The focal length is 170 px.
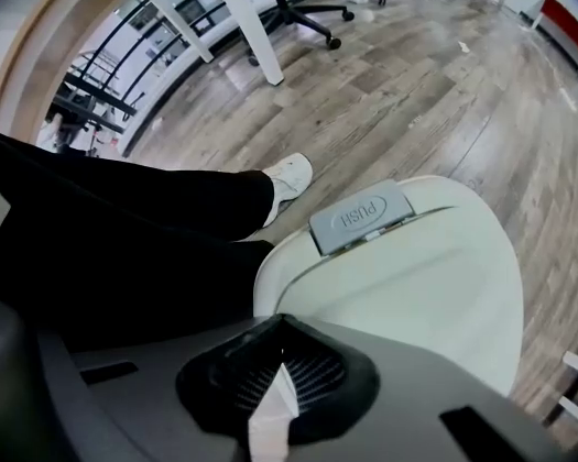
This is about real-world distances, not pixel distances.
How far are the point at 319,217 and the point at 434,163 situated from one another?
1.892 feet

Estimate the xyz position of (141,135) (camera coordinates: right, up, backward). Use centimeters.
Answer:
(-107.2, 70.7, -87.7)

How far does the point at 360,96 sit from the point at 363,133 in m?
0.174

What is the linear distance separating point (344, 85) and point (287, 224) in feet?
1.926

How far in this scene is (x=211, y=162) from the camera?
2.108 ft

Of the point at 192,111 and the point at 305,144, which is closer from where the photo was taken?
the point at 305,144

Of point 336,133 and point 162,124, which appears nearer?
point 336,133

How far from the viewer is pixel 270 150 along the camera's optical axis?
22.42 inches

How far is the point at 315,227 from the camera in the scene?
0.118 metres

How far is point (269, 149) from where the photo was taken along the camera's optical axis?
0.571 metres

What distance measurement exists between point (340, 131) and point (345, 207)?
1.754 feet

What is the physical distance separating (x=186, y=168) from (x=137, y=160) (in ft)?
2.036

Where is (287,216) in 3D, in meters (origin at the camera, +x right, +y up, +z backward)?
(-0.004, 0.048, -0.534)

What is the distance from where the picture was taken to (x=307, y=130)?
0.536m

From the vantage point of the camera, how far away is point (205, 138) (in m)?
0.670

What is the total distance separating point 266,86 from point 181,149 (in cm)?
51.7

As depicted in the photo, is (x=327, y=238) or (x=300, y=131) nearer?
(x=327, y=238)

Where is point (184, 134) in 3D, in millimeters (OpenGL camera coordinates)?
(-545, 511, -720)

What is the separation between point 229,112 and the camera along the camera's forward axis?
644 mm

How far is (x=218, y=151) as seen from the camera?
63.8 cm

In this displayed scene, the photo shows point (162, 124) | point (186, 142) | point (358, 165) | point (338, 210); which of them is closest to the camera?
point (338, 210)

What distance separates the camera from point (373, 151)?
47.3 cm

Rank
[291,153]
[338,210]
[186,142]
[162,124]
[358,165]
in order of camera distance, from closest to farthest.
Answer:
[338,210]
[358,165]
[291,153]
[186,142]
[162,124]
